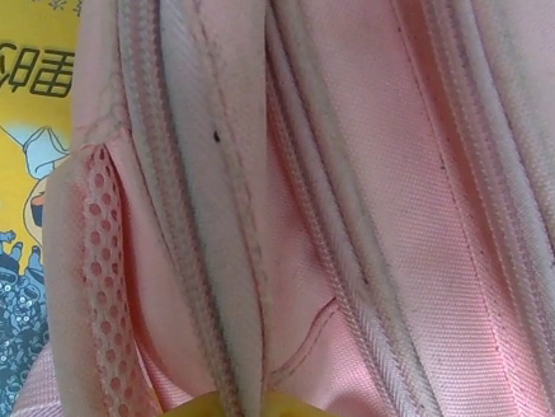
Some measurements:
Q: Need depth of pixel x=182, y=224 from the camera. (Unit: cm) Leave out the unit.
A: 7.7
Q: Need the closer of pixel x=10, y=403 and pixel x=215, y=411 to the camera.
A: pixel x=215, y=411
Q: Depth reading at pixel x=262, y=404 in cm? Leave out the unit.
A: 8.0
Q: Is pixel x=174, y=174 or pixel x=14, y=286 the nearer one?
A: pixel x=174, y=174
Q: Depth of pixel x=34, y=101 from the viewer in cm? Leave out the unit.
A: 15.8
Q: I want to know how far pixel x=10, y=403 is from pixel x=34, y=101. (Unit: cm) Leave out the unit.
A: 10.4
